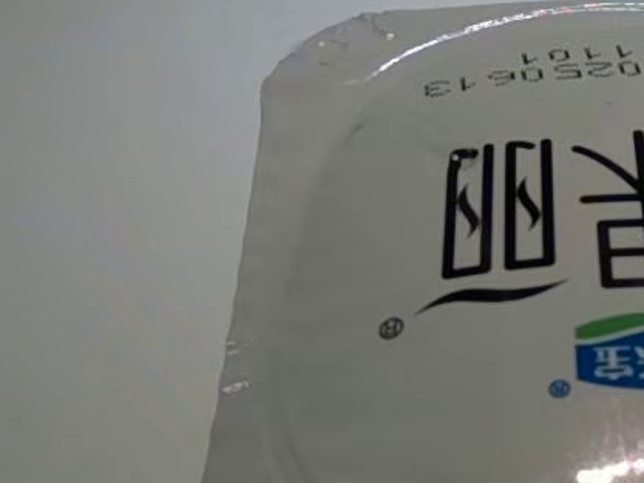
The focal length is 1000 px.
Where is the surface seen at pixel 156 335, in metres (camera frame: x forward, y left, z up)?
(0.170, 0.026, -0.016)

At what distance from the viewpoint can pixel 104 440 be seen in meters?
0.156

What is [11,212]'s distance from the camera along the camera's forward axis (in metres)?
0.202

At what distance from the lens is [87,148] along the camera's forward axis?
0.213 metres

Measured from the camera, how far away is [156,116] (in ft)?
0.711

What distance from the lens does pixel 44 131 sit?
220 mm

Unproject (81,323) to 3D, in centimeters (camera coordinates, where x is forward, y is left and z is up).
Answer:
(17.5, 3.9, -1.4)

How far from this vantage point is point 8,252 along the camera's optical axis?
0.193 meters

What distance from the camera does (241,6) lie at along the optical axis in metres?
0.243

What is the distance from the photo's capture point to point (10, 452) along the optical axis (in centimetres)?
15.8

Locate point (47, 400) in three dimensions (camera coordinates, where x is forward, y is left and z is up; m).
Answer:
(0.164, 0.042, -0.025)

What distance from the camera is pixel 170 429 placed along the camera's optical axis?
0.509ft
